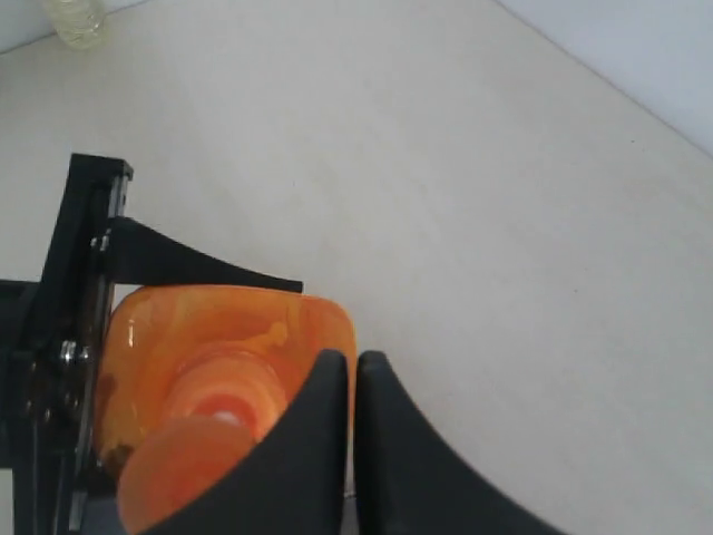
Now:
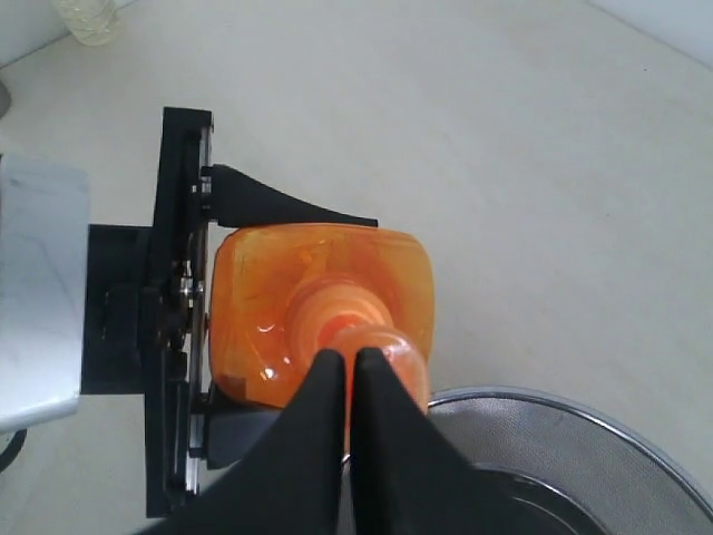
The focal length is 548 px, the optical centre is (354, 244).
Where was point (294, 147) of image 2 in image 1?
[264, 183]
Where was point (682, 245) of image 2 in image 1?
[637, 337]
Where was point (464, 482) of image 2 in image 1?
on the gripper
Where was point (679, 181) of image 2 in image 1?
[642, 268]
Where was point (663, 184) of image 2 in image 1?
[626, 270]
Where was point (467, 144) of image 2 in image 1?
[437, 202]
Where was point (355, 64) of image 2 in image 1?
[338, 103]
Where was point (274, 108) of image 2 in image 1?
[250, 139]
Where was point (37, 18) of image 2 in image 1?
[25, 14]
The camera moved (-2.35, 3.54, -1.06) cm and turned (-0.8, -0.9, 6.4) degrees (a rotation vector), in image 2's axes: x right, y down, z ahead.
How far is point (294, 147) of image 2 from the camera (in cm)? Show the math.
Same point in image 1: (264, 183)
Lens distortion: small
With the camera's turn undone = (264, 183) rotated by (0.8, 0.9, -6.4) degrees = (266, 185)
Disparity in y = 185 - 147 = 38 px
Pixels from centre = 185 - 244 = -59 px
Depth = (focal length * move down - pixels from centre * move ahead) / disparity = (548 * 3.54 - (-59) * (-1.06)) / 38 = (1939.92 - 62.54) / 38 = 1877.38 / 38 = 49.4 cm
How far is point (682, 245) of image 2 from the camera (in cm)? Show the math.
Same point in image 1: (637, 337)
Lens distortion: small
With the camera's turn undone = (637, 337) rotated by (0.8, 0.9, -6.4) degrees = (656, 297)
Disparity in y = 297 - 245 = 52 px
Pixels from centre = 297 - 244 = 53 px
Depth = (focal length * move down - pixels from centre * move ahead) / disparity = (548 * 3.54 - 53 * (-1.06)) / 52 = (1939.92 - (-56.18)) / 52 = 1996.1 / 52 = 38.4 cm
